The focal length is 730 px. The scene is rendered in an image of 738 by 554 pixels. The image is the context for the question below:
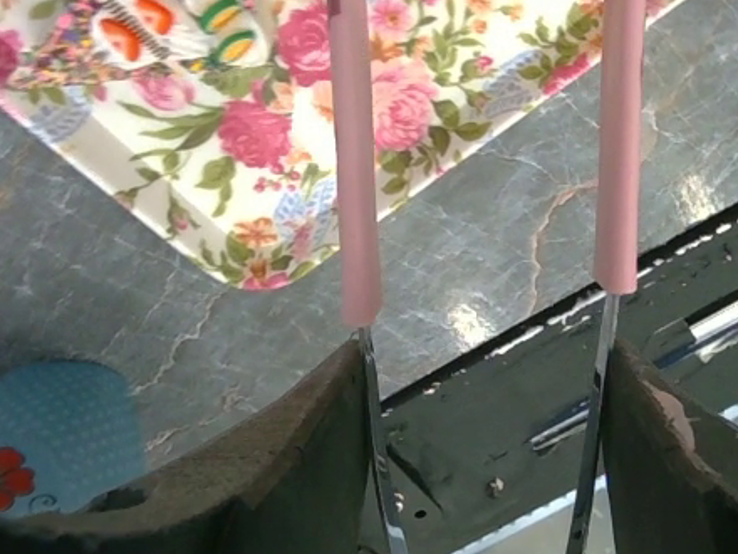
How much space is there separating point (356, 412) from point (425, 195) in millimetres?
172

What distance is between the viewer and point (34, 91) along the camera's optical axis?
242 millimetres

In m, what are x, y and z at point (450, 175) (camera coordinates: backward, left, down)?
(-0.280, -0.032, -0.039)

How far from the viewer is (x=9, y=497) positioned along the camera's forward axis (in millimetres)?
241

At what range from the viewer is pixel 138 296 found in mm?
300

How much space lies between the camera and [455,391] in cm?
34.3

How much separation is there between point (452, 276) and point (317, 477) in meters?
0.215

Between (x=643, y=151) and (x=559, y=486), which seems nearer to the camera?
(x=643, y=151)

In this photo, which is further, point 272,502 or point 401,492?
point 401,492

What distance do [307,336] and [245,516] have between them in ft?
0.813

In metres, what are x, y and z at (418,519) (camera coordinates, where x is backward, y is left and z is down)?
(-0.387, -0.027, 0.128)

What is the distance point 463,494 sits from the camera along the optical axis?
380mm

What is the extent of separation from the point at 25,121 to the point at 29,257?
6.5 cm

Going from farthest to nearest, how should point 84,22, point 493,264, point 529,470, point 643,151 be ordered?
point 529,470, point 493,264, point 643,151, point 84,22

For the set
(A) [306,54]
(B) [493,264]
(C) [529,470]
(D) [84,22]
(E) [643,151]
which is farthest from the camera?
(C) [529,470]

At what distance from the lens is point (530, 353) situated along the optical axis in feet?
1.097

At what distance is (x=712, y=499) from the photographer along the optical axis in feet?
0.220

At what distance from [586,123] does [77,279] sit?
20.2 centimetres

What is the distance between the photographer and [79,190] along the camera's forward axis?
273 millimetres

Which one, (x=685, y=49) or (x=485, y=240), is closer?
(x=685, y=49)

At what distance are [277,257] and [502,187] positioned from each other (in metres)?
0.091

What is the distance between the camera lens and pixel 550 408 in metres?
0.354

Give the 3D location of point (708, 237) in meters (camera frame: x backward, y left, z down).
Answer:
(-0.306, -0.153, -0.018)
